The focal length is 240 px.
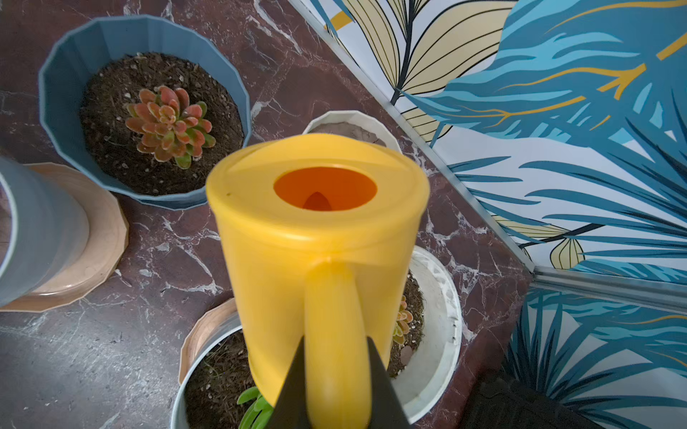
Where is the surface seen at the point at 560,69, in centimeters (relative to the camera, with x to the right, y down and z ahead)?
(25.6, -15.1, 27.6)

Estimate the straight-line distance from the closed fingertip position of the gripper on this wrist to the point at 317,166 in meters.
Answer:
0.07

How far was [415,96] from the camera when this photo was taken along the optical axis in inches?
16.17

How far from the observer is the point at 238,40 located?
1.094ft

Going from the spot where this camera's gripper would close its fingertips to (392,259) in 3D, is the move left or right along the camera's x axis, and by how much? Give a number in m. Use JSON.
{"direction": "right", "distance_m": 0.019}

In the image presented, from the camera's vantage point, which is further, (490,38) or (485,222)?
(485,222)

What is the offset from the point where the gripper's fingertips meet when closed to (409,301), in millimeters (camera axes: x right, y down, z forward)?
(87, 52, 199)

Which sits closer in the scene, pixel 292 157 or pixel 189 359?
pixel 292 157

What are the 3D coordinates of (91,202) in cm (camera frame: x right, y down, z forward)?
(-26.5, -0.8, 25.8)

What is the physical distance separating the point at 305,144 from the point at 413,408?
0.881 feet

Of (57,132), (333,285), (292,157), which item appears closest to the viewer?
(333,285)

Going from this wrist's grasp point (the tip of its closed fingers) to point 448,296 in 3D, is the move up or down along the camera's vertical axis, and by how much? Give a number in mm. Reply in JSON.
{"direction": "down", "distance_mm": 40}

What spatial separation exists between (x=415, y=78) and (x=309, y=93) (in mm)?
171

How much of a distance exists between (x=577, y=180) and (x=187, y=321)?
0.58 meters

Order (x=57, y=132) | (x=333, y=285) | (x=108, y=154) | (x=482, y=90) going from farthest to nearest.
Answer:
(x=482, y=90), (x=108, y=154), (x=57, y=132), (x=333, y=285)

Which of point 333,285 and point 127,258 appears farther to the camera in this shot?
point 127,258

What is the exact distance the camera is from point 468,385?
0.252ft

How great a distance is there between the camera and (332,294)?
0.06 m

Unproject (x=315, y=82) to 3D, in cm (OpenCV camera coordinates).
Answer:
(-3.4, -18.5, 37.4)

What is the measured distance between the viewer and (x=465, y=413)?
0.263ft

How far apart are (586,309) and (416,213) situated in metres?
0.66

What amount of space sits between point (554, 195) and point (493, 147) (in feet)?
0.43

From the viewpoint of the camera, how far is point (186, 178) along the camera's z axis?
0.22m

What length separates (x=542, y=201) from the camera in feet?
1.42

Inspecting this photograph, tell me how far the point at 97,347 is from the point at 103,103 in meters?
0.24

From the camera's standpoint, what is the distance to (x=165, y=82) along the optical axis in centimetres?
21.3

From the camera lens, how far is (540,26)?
258mm
